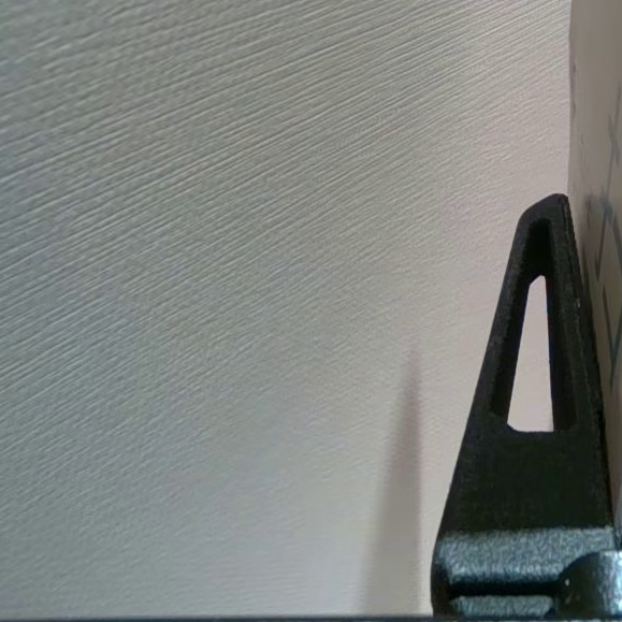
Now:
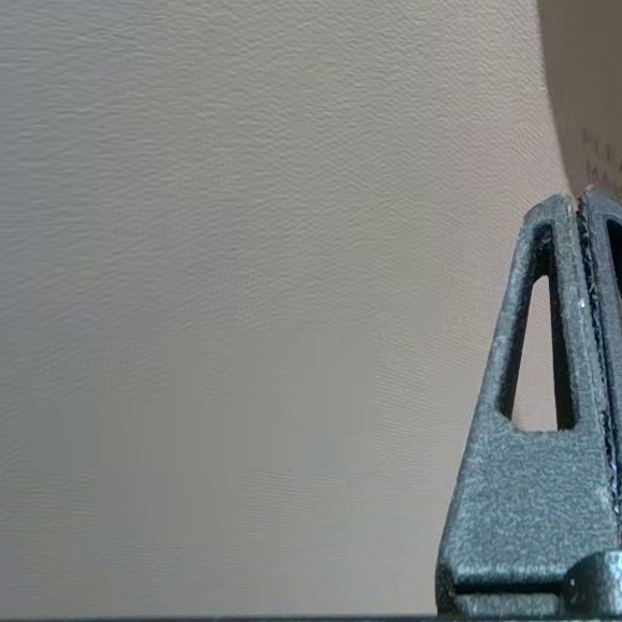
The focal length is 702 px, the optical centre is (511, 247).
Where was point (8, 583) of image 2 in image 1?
out of view
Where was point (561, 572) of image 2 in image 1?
on the gripper
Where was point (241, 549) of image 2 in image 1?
out of view
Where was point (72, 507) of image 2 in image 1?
out of view
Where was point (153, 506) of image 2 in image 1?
out of view
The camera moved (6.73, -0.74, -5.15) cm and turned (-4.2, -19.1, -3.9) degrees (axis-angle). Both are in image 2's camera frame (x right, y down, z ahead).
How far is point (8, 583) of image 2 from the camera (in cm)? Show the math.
In image 1: out of view, so can't triangulate
Depth by eye ≈ 19.7 cm
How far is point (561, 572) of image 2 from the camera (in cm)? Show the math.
In image 1: it moves with the camera, so can't triangulate
Depth by eye ≈ 7.3 cm
